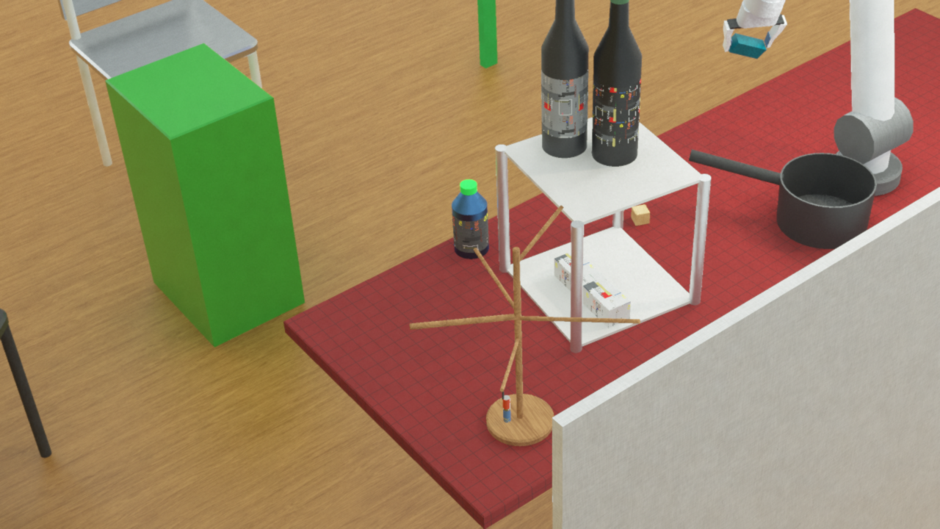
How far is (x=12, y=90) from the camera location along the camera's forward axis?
475.9cm

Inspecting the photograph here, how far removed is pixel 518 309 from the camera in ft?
6.566

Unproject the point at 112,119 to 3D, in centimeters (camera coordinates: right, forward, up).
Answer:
(-120.1, 458.8, 48.7)

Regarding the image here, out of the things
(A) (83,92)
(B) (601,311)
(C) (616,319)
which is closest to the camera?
(C) (616,319)

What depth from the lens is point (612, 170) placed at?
2226 mm

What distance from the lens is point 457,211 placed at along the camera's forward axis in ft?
7.955

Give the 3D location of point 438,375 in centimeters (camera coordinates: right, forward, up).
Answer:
(-5.3, 224.8, -18.2)

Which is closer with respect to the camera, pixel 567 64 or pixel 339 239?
pixel 567 64

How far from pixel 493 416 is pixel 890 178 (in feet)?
3.116

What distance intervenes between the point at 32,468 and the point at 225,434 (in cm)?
47.2

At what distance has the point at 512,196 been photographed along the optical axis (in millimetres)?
4157

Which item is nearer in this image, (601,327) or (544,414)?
(544,414)

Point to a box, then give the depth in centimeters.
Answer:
(595, 290), 232.7 centimeters

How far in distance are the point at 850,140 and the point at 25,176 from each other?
109.68 inches

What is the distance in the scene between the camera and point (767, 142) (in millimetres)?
2734

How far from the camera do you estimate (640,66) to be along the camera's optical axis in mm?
2142

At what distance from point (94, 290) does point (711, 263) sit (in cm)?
208.3

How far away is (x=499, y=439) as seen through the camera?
212.0cm
